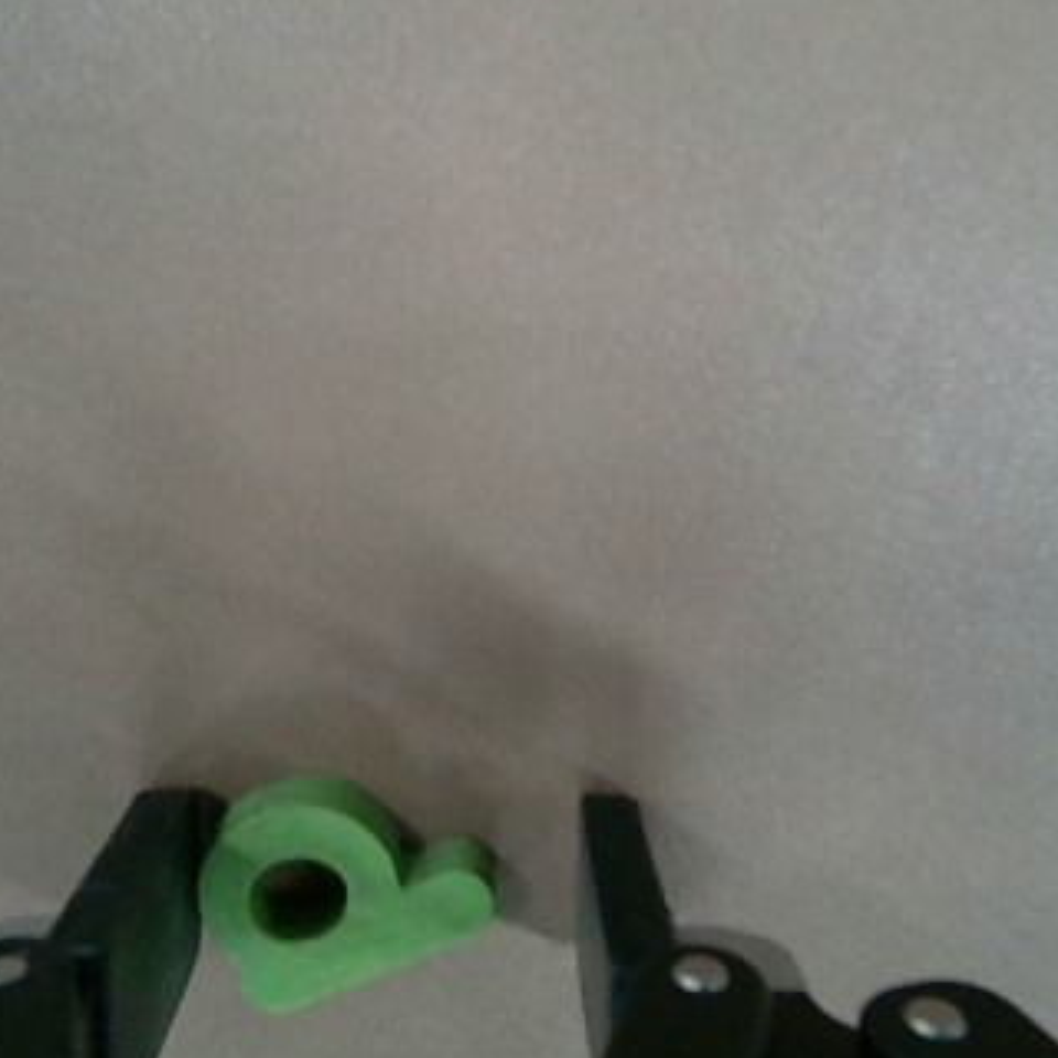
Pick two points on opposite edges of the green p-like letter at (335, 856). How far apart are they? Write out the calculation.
Real size ≈ 2.5 cm
Edge pixels: (303, 775), (382, 971)
Size in pixels = √((382 − 303)² + (971 − 775)²) = 211 px
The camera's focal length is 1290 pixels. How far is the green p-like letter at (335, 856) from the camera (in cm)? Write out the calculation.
Depth = focal length × real size ÷ size in pixels = 1290 × 2.5 ÷ 211 = 15.3 cm
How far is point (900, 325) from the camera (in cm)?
14.3
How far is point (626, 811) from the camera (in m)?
0.152
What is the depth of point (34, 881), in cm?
15.8
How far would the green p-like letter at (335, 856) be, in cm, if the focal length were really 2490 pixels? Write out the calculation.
Depth = focal length × real size ÷ size in pixels = 2490 × 2.5 ÷ 211 = 29.5 cm
